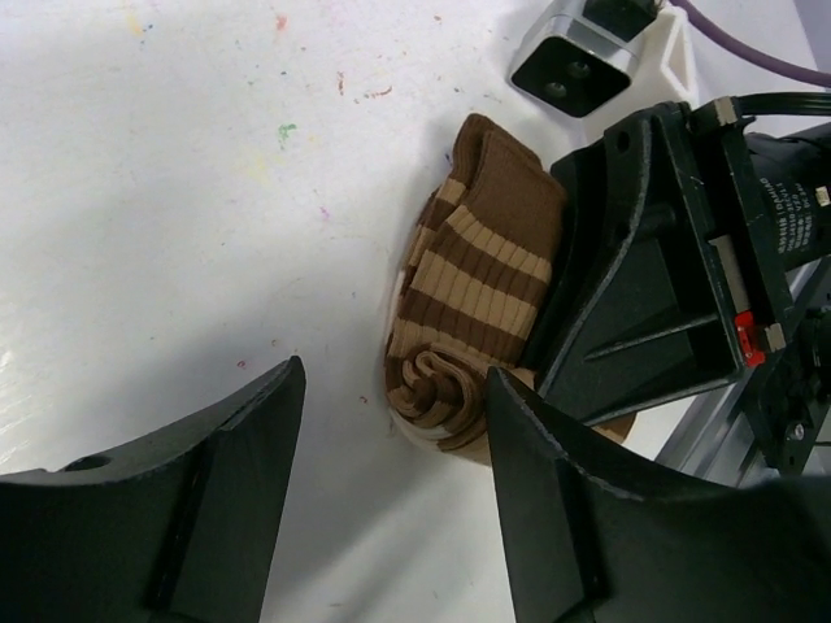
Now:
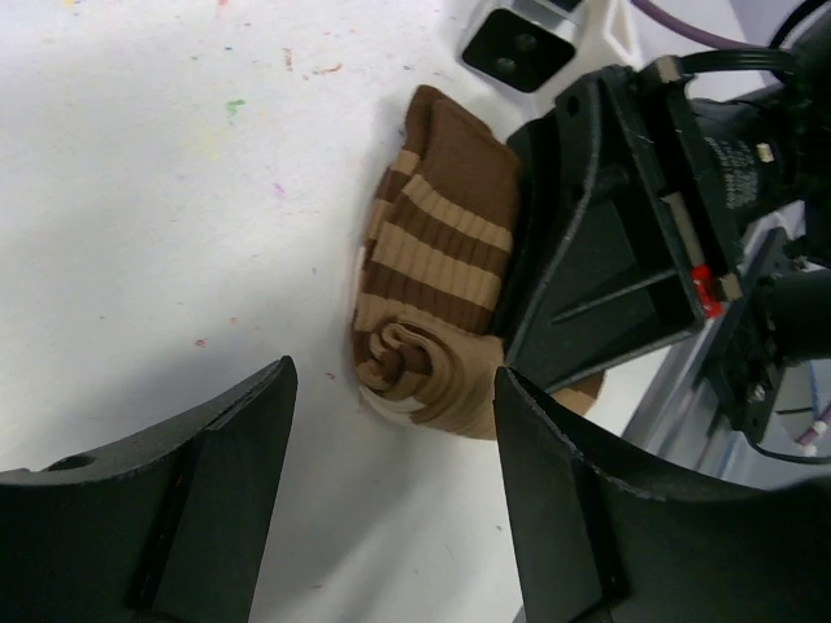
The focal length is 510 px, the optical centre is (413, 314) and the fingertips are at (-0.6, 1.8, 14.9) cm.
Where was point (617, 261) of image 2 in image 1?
[657, 301]
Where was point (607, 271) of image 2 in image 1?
[646, 311]
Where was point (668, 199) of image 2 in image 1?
[715, 242]
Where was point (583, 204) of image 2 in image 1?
[627, 243]
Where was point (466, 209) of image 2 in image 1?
[508, 239]
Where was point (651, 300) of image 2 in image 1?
[690, 343]
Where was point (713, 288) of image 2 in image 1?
[756, 336]
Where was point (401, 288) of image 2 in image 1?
[437, 316]
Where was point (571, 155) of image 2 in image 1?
[618, 191]
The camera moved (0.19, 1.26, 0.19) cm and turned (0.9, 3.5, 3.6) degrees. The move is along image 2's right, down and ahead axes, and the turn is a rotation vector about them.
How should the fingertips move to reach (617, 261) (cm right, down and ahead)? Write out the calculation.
Match in image 1: (657, 301)
Lens distortion: small
Corrected for the turn = (657, 301) rotated by (-0.9, -3.5, -3.6) degrees = (619, 295)
Shift in y = 295 - 261 = 34 px
Pixels from centre = 295 - 314 = -19 px
Depth = (focal length × move down - pixels from centre × move ahead) / shift = (510 × 1.26 - (-19) × 0.19) / 34 = (642.6 - (-3.61)) / 34 = 646.21 / 34 = 19.0 cm
Right of the camera = (x - centre x) × depth / focal length = (617 - 413) × 19.0 / 510 = 7.6 cm
Down from the camera = (y - centre y) × depth / focal length = (261 - 314) × 19.0 / 510 = -2.0 cm
Offset = (right, down, depth) - fingertips = (7.6, -2.0, 19.0) - (-0.6, 1.8, 14.9) = (8.2, -3.8, 4.1) cm
Would the fingertips close on that exact spot? no
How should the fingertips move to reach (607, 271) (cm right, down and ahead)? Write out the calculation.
Match in image 1: (646, 311)
Lens distortion: small
Corrected for the turn = (646, 311) rotated by (-0.9, -3.5, -3.6) degrees = (609, 306)
Shift in y = 306 - 271 = 35 px
Pixels from centre = 306 - 314 = -8 px
Depth = (focal length × move down - pixels from centre × move ahead) / shift = (510 × 1.26 - (-8) × 0.19) / 35 = (642.6 - (-1.52)) / 35 = 644.12 / 35 = 18.4 cm
Right of the camera = (x - centre x) × depth / focal length = (607 - 413) × 18.4 / 510 = 7.0 cm
Down from the camera = (y - centre y) × depth / focal length = (271 - 314) × 18.4 / 510 = -1.6 cm
Offset = (right, down, depth) - fingertips = (7.0, -1.6, 18.4) - (-0.6, 1.8, 14.9) = (7.6, -3.4, 3.5) cm
Would the fingertips close on that exact spot? no
